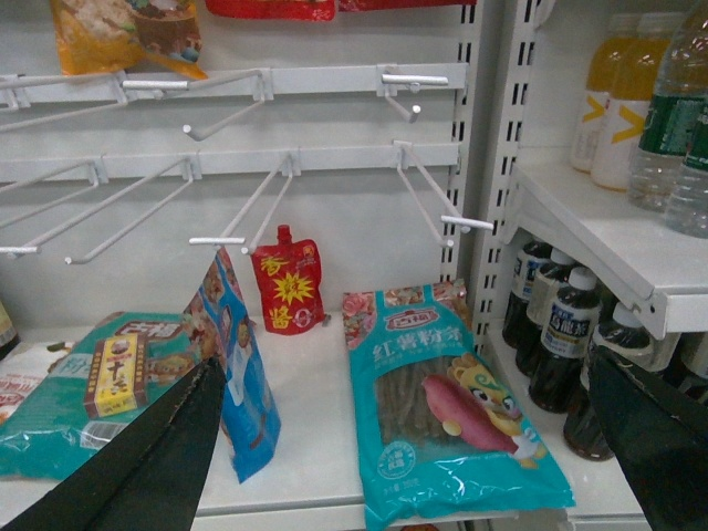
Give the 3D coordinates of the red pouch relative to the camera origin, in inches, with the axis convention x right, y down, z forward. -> (-4.4, -0.5, 25.5)
